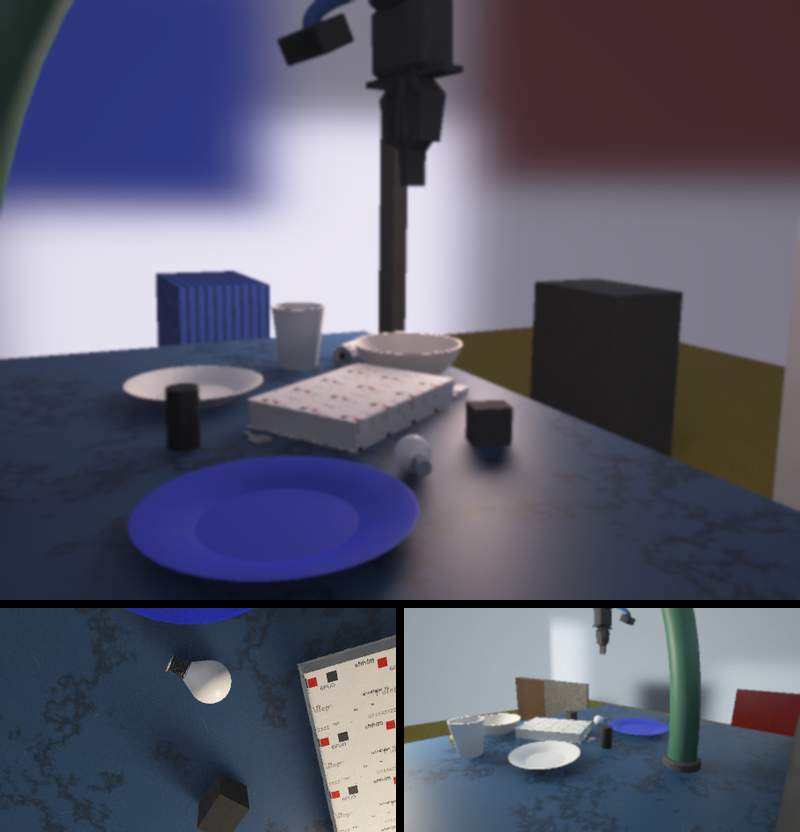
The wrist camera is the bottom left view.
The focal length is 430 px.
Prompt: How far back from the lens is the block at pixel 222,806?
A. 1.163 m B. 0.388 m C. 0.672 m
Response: B. 0.388 m

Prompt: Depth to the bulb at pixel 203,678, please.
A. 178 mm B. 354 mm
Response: B. 354 mm

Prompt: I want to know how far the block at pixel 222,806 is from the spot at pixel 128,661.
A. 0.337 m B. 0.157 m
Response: B. 0.157 m

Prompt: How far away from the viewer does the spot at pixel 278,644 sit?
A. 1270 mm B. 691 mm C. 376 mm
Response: C. 376 mm

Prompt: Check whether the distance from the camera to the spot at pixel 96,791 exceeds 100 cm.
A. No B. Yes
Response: A. No

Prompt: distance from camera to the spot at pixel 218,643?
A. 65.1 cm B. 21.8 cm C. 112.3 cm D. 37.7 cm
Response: D. 37.7 cm

